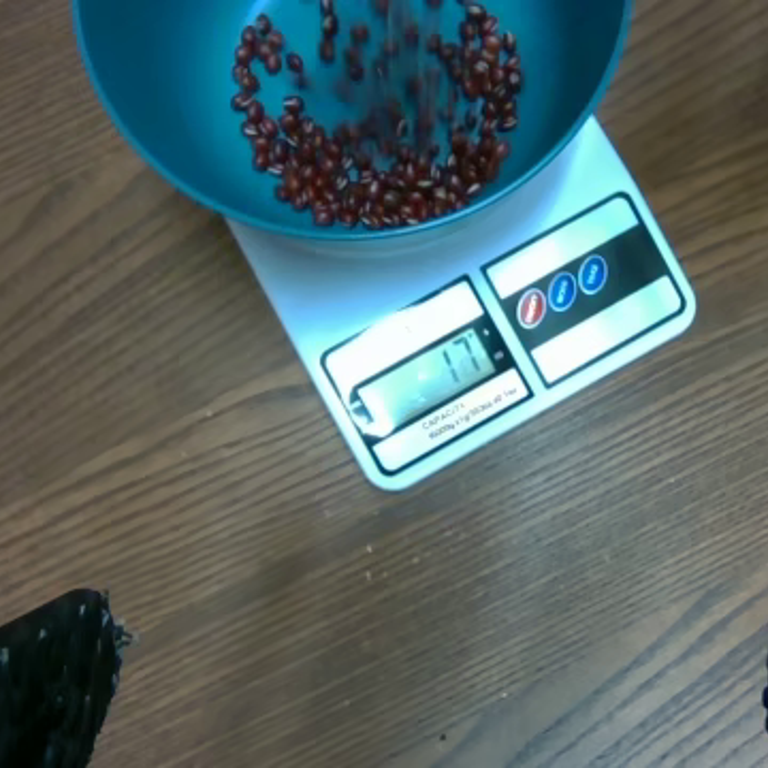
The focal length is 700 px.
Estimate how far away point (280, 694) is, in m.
0.278
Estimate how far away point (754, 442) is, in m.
0.291
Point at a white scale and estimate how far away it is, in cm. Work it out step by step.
Position in the image: (464, 321)
Edges: (303, 363), (634, 186)
Span in the image = √((634 - 303)² + (363 - 186)²) = 375 px
Physical span ≈ 15.1 cm
Distance from the camera = focal length · physical span / span in the image = 700 · 15.1 / 375 = 28.2 cm
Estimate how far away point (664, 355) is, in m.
0.295
